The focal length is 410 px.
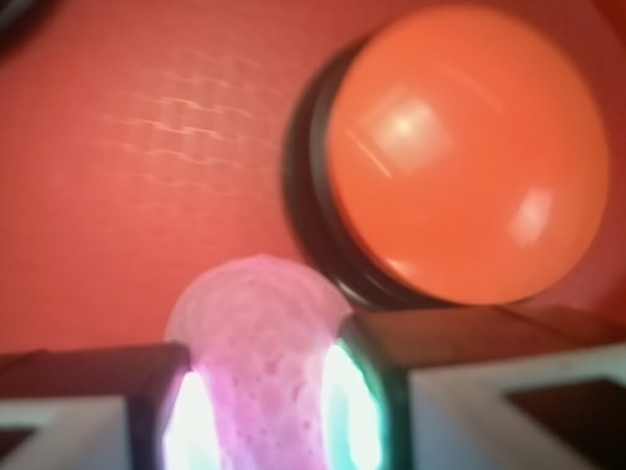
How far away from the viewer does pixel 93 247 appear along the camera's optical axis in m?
0.12

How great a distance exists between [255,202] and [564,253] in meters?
0.08

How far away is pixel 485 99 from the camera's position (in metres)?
0.10

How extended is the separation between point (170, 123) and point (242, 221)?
0.130 ft

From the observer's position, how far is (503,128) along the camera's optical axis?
0.10m

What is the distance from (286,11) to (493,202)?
0.305 ft

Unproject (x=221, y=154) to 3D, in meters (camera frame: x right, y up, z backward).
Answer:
(-0.029, 0.026, -0.129)

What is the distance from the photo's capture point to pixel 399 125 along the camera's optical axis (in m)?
0.10

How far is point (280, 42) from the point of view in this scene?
0.443 feet

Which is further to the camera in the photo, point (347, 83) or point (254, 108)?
point (254, 108)

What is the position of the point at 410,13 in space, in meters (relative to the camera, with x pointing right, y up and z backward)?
(0.035, 0.078, -0.143)

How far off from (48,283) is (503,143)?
134 millimetres

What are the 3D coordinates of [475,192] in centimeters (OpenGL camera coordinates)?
(3.9, 1.0, -10.0)

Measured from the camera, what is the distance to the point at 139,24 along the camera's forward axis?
0.13 metres

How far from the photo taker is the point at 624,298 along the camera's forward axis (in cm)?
14.3

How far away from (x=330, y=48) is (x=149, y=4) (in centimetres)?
6.4

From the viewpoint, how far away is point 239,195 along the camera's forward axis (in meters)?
0.13

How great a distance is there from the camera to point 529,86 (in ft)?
0.34

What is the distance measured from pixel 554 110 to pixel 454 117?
2.7cm
